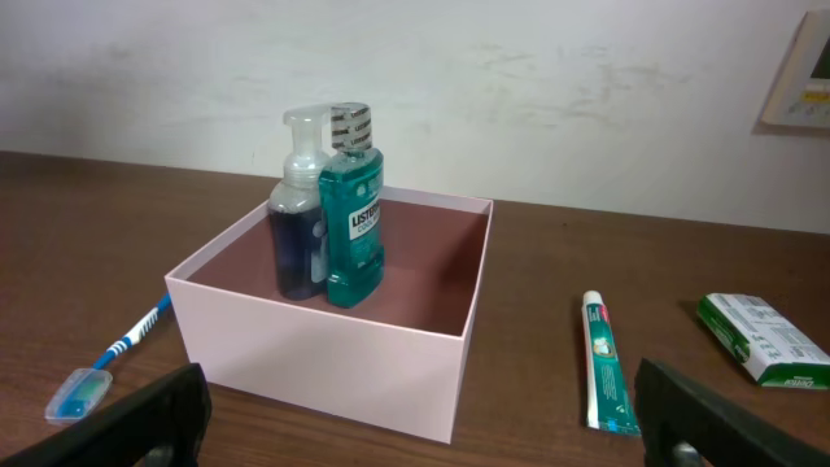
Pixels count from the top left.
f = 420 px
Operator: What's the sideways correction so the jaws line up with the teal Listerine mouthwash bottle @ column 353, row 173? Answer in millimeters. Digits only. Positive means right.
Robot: -47
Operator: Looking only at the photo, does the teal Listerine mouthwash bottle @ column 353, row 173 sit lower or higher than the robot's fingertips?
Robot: higher
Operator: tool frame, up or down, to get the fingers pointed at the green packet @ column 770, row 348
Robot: down
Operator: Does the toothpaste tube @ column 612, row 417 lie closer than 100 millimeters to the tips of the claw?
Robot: nope
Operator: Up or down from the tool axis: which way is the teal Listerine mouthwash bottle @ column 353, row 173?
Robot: down
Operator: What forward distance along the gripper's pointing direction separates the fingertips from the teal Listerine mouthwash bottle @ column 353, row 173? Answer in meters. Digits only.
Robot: 0.248
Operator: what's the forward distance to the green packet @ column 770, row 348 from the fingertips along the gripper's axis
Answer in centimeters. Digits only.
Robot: 18.7
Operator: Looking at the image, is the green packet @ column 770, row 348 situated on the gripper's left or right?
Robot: right
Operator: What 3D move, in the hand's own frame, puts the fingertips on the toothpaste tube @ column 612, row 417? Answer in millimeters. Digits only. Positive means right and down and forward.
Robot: [136, 161, 135]
